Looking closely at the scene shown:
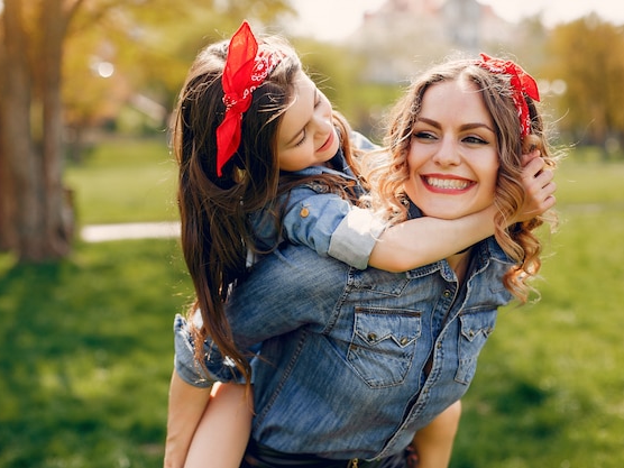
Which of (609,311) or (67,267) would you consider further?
(67,267)

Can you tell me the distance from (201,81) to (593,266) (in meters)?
7.47

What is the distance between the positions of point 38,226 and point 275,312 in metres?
8.21

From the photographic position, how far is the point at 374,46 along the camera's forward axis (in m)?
53.4

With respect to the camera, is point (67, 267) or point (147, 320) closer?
point (147, 320)

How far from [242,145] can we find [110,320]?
502cm

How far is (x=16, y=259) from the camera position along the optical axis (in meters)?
9.35

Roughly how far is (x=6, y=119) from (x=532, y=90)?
8.55 meters

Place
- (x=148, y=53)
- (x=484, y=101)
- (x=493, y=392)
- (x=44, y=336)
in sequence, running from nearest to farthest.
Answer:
(x=484, y=101) → (x=493, y=392) → (x=44, y=336) → (x=148, y=53)

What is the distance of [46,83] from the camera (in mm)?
9255

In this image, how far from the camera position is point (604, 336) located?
19.0 ft

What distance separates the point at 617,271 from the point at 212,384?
725cm

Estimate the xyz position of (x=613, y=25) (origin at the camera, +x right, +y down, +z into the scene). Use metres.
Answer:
(15.22, -10.54, 35.80)

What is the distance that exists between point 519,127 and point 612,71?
37832 millimetres

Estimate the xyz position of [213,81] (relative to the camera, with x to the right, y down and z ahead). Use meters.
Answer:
(-0.28, -0.44, 2.02)

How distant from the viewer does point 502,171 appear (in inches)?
74.5

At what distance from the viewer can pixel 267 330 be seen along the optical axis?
1961 mm

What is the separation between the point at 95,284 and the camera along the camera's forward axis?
801cm

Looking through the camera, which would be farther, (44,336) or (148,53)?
(148,53)

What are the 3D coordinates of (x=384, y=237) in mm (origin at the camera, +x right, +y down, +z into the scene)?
(189, 9, 1848)

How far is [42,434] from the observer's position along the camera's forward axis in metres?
4.32

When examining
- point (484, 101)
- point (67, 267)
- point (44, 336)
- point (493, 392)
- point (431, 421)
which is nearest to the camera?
point (484, 101)

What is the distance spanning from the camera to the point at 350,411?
194 cm
